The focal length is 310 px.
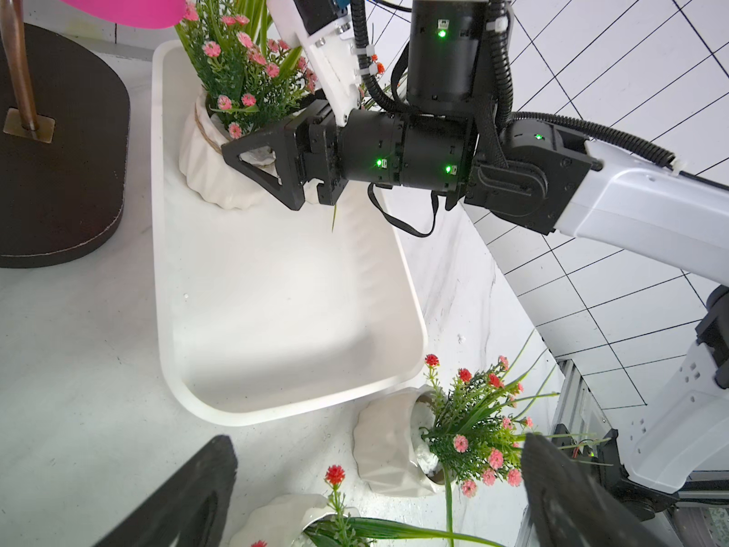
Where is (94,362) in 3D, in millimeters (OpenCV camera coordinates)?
(-195, 60, 225)

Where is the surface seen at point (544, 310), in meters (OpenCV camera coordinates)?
(0.418, 0.079, 0.702)

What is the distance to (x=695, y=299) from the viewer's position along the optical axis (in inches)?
20.72

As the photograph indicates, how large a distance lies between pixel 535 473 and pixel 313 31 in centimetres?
26.0

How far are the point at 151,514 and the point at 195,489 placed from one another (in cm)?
1.1

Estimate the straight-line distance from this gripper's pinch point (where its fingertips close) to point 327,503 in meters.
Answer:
0.144

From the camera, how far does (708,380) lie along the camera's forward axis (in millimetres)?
288

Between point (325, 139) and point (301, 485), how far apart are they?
277mm

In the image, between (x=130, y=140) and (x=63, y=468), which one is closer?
(x=63, y=468)

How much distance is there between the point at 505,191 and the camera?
0.226m

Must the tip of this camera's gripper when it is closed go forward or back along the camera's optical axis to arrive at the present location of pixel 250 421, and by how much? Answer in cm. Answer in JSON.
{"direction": "forward", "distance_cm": 10.9}

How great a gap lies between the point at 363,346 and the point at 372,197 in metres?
0.166

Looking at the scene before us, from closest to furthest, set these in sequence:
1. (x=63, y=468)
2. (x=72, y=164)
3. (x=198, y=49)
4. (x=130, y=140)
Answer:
(x=63, y=468), (x=198, y=49), (x=72, y=164), (x=130, y=140)

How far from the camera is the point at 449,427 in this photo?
0.255 meters

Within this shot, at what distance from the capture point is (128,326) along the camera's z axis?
0.806ft

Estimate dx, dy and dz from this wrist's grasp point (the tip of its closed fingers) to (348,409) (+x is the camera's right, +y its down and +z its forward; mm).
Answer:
(-18, 86, 235)

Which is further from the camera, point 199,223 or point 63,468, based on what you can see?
point 199,223

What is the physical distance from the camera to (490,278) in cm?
63.8

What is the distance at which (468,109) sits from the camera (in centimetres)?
21.9

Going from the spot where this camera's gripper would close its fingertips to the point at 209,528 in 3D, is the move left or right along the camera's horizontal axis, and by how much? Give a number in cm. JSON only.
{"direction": "left", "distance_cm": 4.3}

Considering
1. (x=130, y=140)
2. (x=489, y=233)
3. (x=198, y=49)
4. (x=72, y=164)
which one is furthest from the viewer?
(x=489, y=233)

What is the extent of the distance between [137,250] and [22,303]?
0.253ft

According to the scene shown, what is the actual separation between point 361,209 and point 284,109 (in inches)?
6.78

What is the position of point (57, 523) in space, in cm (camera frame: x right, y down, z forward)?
(-18.4, 14.0, 18.7)

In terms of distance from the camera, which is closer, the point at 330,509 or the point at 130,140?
the point at 330,509

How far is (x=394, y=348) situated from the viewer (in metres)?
0.357

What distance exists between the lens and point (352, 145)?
0.256 metres
